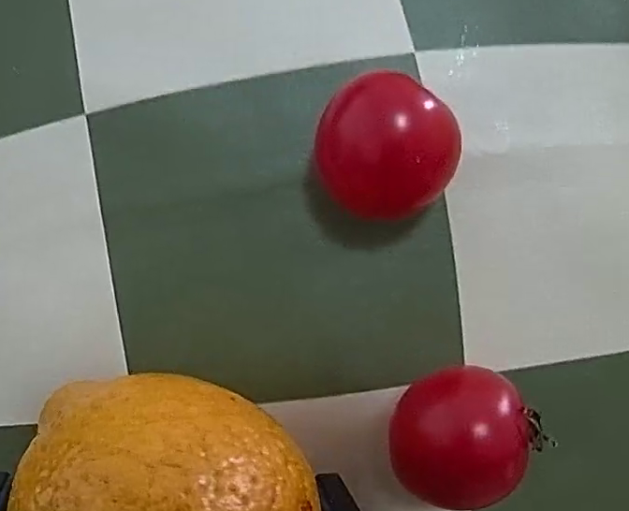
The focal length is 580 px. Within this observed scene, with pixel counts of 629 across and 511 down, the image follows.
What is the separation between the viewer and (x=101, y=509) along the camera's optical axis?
75 millimetres

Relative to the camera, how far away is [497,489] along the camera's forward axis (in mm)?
111

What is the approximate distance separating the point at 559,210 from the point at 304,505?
9.1cm

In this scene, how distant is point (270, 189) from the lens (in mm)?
132

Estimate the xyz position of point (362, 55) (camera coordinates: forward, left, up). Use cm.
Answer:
(13.2, -1.3, 4.7)

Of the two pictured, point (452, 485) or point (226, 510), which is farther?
point (452, 485)

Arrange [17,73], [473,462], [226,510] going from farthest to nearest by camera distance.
1. [17,73]
2. [473,462]
3. [226,510]

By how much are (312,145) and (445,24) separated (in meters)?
0.046

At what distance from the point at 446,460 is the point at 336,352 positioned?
36mm

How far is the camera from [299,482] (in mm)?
94

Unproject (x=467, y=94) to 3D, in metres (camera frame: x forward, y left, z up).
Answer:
(0.132, -0.038, 0.038)

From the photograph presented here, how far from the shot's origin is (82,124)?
0.431 feet

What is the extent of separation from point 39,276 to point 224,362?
0.168 ft

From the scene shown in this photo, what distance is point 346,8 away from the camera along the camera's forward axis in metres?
0.131

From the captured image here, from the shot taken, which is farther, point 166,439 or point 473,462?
point 473,462

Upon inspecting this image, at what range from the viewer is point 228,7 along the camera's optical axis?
0.131 meters

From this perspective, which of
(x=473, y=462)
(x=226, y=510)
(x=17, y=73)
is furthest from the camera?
(x=17, y=73)

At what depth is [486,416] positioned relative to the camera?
111 mm

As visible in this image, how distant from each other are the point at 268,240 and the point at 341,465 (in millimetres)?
56

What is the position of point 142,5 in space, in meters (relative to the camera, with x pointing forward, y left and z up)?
(0.131, 0.039, 0.064)

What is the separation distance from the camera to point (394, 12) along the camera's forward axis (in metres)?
0.131

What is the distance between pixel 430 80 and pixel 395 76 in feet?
0.074

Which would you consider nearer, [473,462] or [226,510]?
[226,510]
